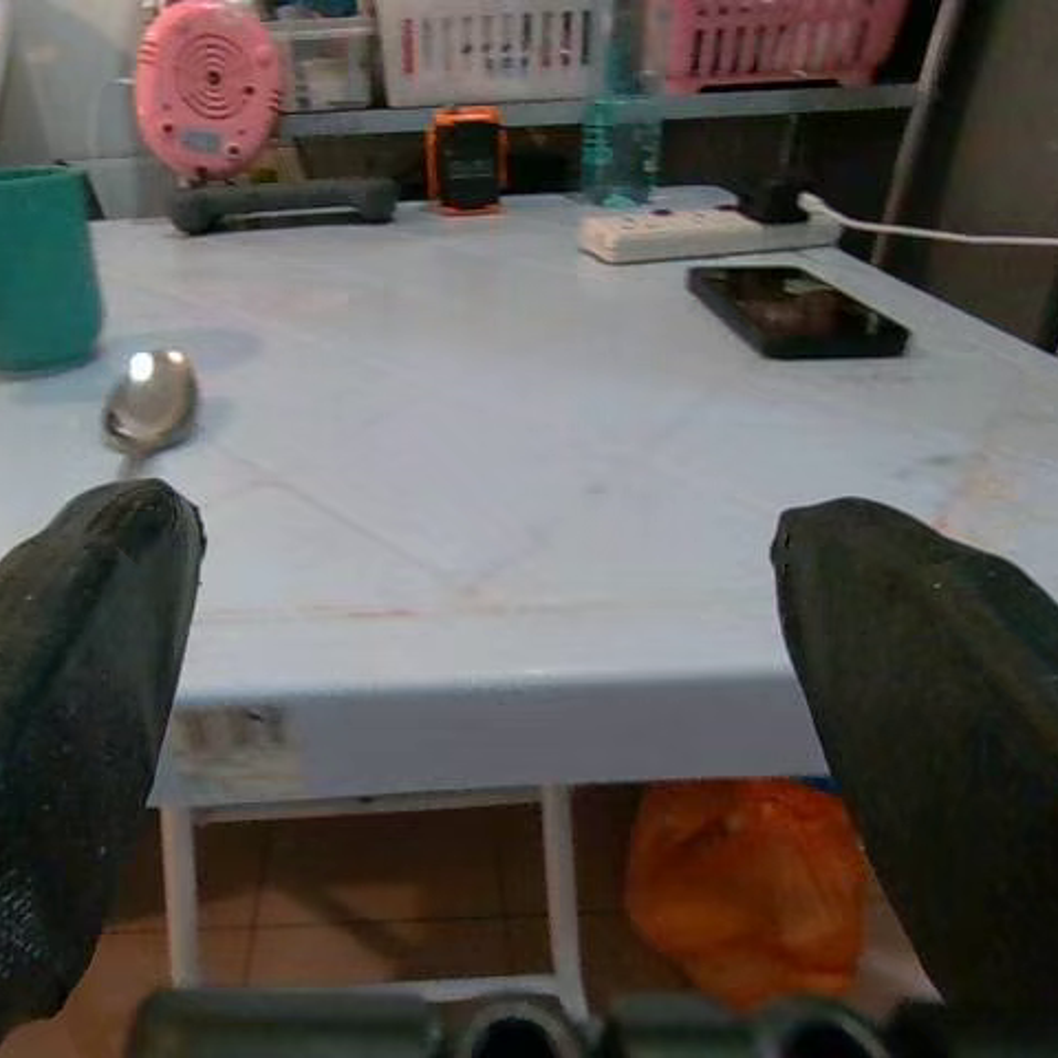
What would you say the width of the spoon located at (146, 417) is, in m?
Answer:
0.040 metres
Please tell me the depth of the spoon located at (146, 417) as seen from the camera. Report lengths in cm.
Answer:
37.1 centimetres
